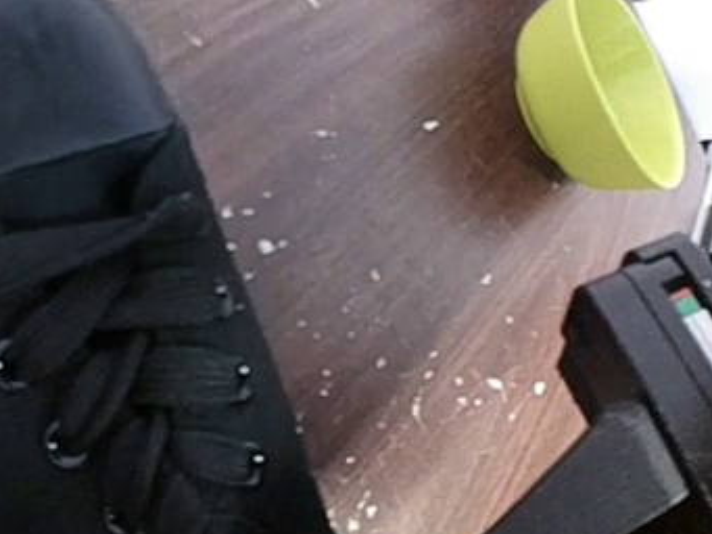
Which is closest to the camera between point <149, 443> and point <101, 3>?
Point <149, 443>.
Is distance camera to point <401, 491> smaller than 10 centimetres?
No.
What's the camera depth reading for point <385, 484>?
Approx. 21.4 centimetres.
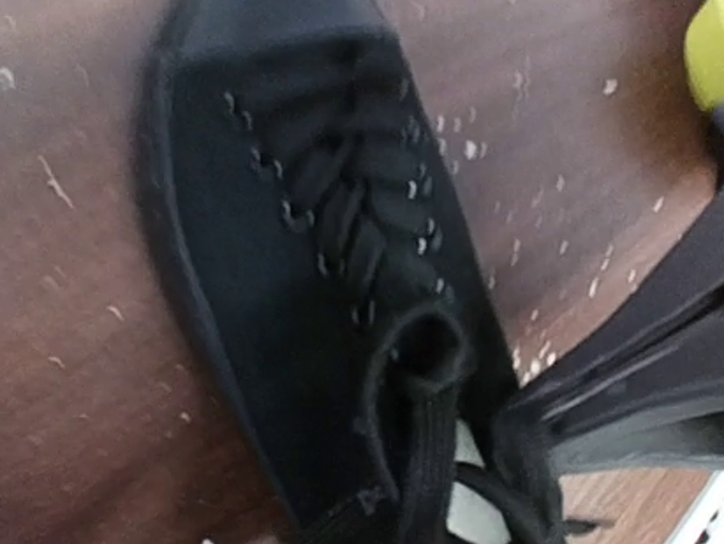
Which is closest to the camera between point <251, 523> and point <617, 150>?
Point <251, 523>.
Is distance camera to point <53, 328> smaller than 30 centimetres?
Yes.
What's the camera depth reading for point <414, 44>?
Approx. 23.1 centimetres.
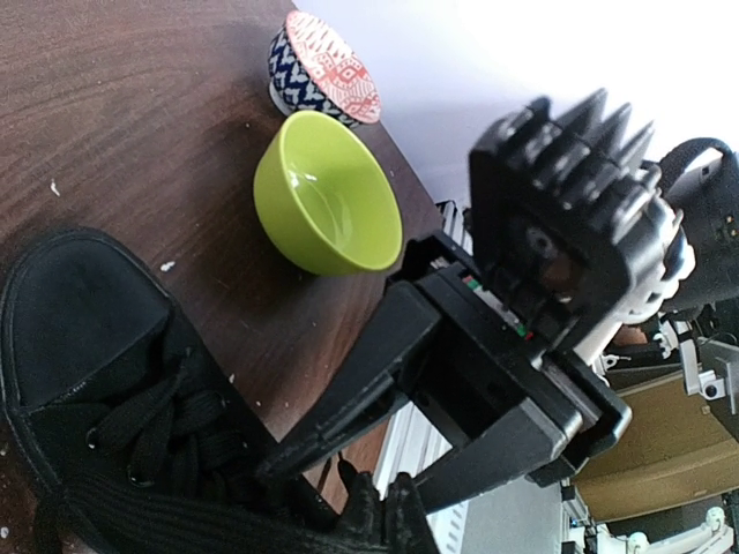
Which is closest to the camera between point <674, 392> and point <506, 222>?
Point <506, 222>.
Is distance camera to point <105, 229> smaller than 10 centimetres?
No.
What's the camera depth reading for point <148, 290>?
Approx. 12.2 centimetres.
